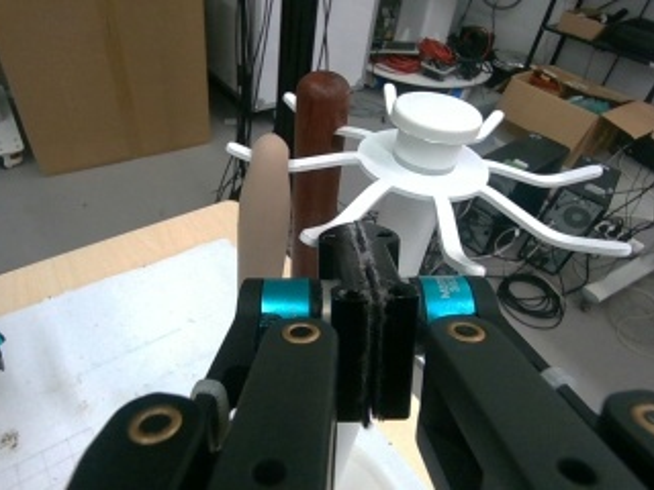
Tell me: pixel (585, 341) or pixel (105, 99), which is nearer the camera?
Pixel (585, 341) is in front.
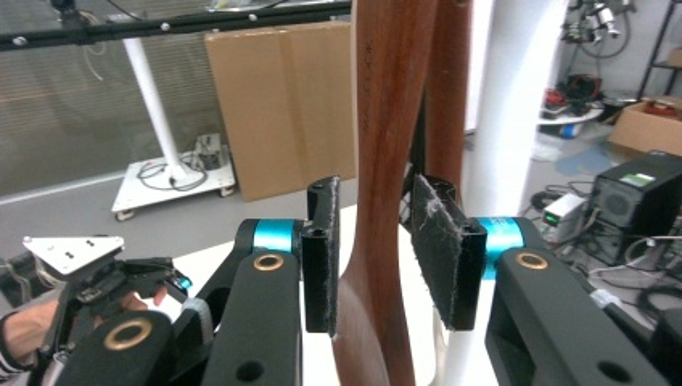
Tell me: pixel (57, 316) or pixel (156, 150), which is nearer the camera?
Pixel (57, 316) is in front.
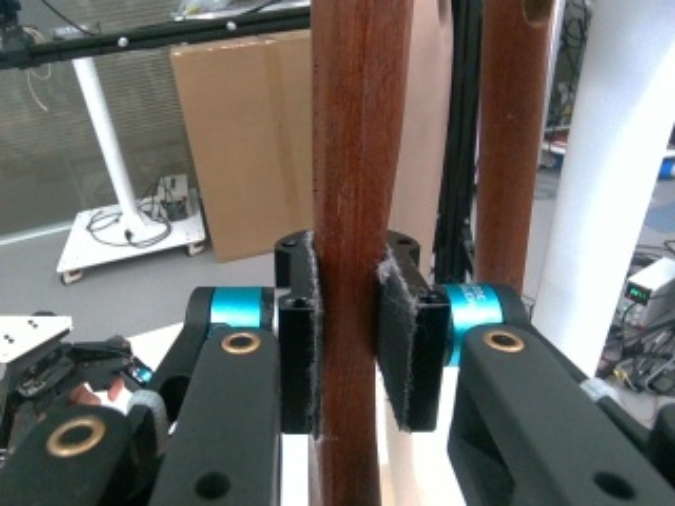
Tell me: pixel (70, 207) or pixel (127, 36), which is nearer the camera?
Pixel (127, 36) is in front.
